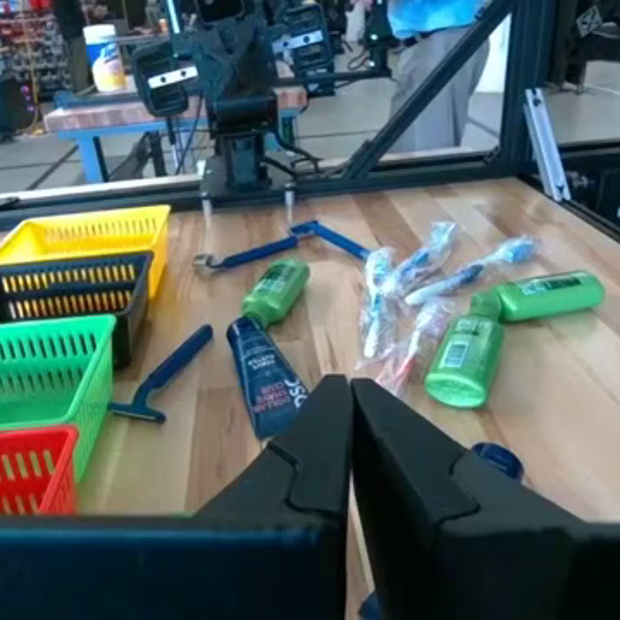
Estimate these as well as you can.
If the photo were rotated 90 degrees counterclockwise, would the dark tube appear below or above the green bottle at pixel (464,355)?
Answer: below
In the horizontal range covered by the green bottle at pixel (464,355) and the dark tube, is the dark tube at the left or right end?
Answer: left
